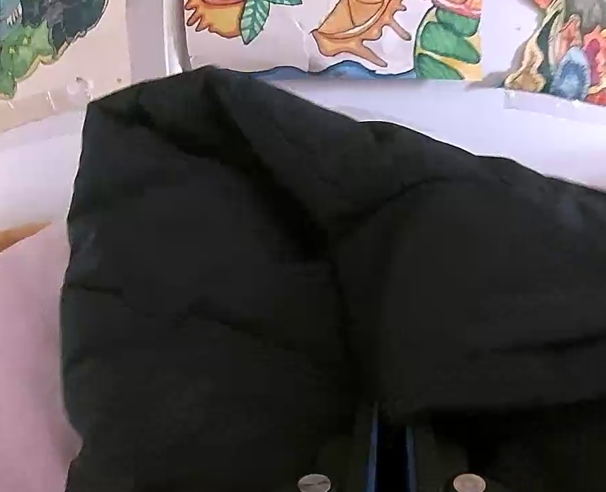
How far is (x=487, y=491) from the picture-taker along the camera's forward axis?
0.06 m

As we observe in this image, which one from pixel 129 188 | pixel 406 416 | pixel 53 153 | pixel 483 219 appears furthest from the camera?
pixel 53 153

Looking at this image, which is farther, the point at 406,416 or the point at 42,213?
the point at 42,213

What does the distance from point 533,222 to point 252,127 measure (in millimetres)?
118

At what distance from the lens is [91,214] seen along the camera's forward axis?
0.17m

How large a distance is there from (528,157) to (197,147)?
0.36 metres

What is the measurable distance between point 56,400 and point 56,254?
0.11 metres

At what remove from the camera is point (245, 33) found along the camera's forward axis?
320mm

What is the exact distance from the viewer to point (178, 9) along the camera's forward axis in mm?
309

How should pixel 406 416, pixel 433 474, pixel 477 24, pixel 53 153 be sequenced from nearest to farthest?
pixel 433 474 < pixel 406 416 < pixel 477 24 < pixel 53 153

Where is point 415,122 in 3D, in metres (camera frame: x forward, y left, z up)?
(0.374, -0.103, 0.121)

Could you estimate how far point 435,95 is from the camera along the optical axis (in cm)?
36.0

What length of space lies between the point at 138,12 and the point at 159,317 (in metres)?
0.31

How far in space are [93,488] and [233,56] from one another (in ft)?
1.09

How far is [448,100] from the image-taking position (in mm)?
362

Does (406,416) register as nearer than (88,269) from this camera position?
Yes

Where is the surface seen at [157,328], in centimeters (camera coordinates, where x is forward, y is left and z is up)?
(13.9, 5.2, -2.8)

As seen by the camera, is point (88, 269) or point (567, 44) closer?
point (88, 269)

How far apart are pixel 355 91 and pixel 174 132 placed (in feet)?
0.76

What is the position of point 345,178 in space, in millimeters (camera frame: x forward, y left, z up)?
(158, -16, 26)

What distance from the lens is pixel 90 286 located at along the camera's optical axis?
15.1 cm

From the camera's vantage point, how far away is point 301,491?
0.233ft

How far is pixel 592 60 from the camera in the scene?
0.33m
